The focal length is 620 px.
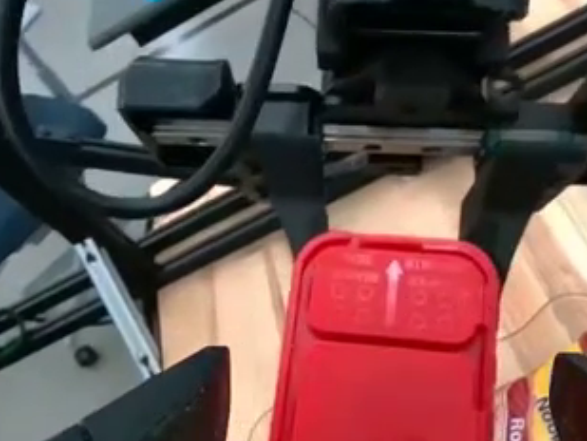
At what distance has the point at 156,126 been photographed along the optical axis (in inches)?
8.25

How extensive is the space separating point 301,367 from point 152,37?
1.01 meters

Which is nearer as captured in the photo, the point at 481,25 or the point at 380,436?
the point at 380,436

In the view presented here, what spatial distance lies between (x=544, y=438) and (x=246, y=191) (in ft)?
0.76

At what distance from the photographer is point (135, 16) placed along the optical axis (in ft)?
3.36

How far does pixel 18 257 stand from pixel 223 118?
75.17 inches

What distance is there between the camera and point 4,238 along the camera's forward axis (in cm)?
166.7

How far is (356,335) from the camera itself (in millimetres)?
134

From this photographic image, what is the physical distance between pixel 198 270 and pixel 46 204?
174mm

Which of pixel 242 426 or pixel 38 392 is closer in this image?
pixel 242 426

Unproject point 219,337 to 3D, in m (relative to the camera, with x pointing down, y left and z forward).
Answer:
(0.118, 0.074, 0.621)

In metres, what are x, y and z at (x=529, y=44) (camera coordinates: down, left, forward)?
(-0.184, -0.248, 0.649)

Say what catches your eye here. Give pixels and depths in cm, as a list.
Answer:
- red lid [384,383]: 12.9 cm

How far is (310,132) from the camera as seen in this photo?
0.20 meters

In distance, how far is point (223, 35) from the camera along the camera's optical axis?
9.359 feet

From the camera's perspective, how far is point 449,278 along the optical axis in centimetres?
13.6

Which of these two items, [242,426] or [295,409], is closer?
[295,409]

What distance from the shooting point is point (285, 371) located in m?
0.13
